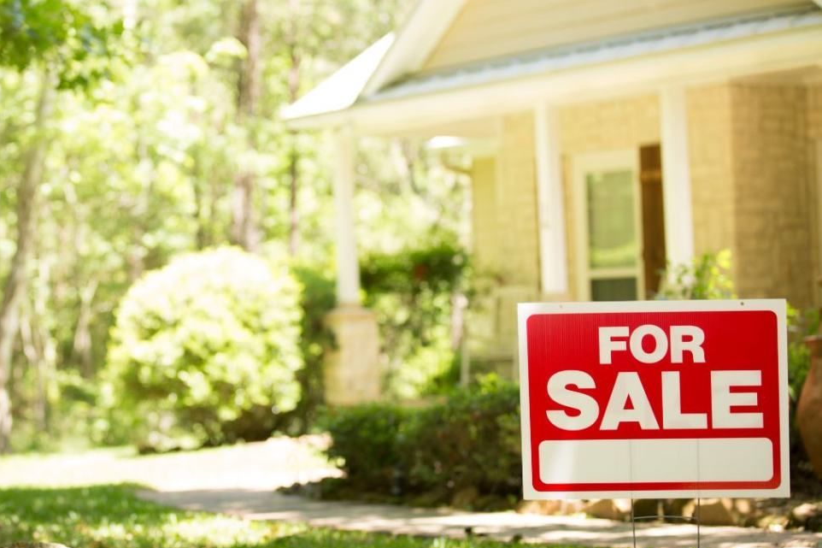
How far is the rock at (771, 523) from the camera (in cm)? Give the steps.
Edges: (757, 522), (788, 523)
Actual size ≈ 19.5 cm
Apparent size = √((788 − 757)² + (523 − 522)²) = 31 px
Focal length ≈ 1230 px
Depth = focal length × actual size ÷ apparent size = 1230 × 19.5 ÷ 31 = 773.7 cm
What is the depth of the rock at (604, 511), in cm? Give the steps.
Edges: (584, 505), (631, 511)
Actual size ≈ 31.9 cm
Apparent size = √((631 − 584)² + (511 − 505)²) = 47 px
Depth = focal length × actual size ÷ apparent size = 1230 × 31.9 ÷ 47 = 834.8 cm
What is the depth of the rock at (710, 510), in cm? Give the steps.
Edges: (682, 514), (737, 514)
Actual size ≈ 34.9 cm
Apparent size = 737 − 682 = 55 px
Depth = focal length × actual size ÷ apparent size = 1230 × 34.9 ÷ 55 = 780.5 cm
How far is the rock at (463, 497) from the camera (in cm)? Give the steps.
Edges: (452, 496), (479, 496)
Actual size ≈ 20.3 cm
Apparent size = 479 − 452 = 27 px
Depth = focal length × actual size ÷ apparent size = 1230 × 20.3 ÷ 27 = 924.8 cm
